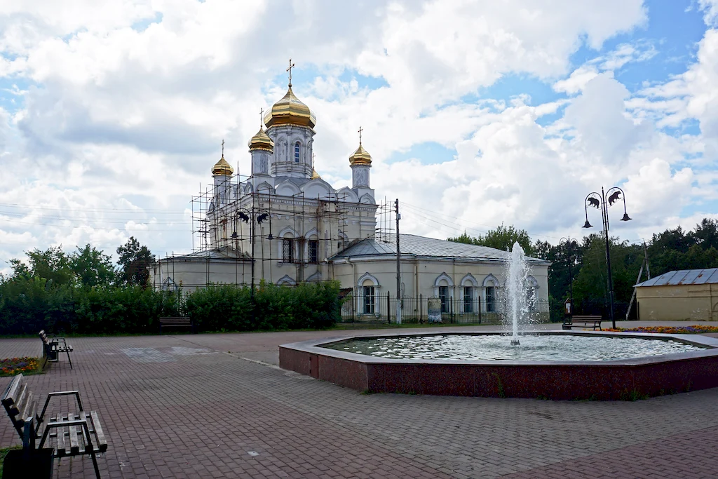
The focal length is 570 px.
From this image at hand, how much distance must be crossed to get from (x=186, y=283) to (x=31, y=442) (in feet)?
92.4

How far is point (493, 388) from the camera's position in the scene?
7.80m

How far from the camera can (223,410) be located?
7402mm

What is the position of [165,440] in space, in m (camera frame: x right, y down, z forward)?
(-2.01, 2.10, 5.95)

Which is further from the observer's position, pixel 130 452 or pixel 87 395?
pixel 87 395

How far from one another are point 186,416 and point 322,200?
96.3 feet

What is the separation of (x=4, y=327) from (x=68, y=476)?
18607 mm

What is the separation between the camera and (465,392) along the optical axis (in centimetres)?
788

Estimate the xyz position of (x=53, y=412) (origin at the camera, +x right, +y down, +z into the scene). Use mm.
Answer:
(-3883, 2202, 7250)

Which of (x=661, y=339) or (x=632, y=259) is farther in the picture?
(x=632, y=259)

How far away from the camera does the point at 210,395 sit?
8.53m

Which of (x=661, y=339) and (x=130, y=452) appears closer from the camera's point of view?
(x=130, y=452)

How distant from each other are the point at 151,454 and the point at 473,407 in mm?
3889

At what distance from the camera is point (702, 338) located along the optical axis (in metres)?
11.6

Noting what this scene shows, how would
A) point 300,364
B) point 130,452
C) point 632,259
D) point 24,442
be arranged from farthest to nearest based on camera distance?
1. point 632,259
2. point 300,364
3. point 130,452
4. point 24,442

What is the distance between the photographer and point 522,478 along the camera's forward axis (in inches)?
184

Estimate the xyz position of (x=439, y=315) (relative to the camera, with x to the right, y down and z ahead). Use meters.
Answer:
(4.35, 4.07, 30.66)

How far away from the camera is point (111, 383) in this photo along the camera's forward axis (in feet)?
32.0

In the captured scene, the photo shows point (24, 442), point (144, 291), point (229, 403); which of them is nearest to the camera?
point (24, 442)

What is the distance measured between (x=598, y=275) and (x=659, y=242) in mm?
16157

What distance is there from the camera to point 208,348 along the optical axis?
16.3 m

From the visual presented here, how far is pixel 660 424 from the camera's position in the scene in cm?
629

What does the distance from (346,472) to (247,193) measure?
30.5 m
